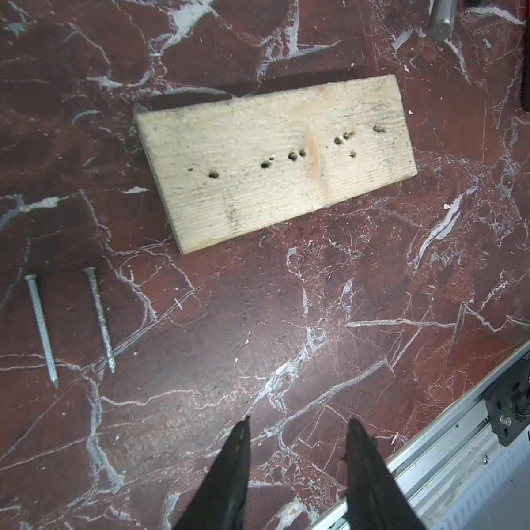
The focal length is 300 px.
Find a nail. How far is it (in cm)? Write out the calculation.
Position in the image: (31, 277)
Endpoints: (30, 275), (53, 384)
Size in pixels = √((53 − 30)² + (384 − 275)²) = 111 px
Real size ≈ 6.5 cm
Depth = focal length × real size / size in pixels = 300 × 6.5 / 111 = 17.6 cm
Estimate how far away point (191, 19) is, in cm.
21.9
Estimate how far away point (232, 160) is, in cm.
19.3
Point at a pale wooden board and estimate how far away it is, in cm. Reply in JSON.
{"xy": [222, 137], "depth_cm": 19.0}
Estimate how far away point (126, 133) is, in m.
0.202
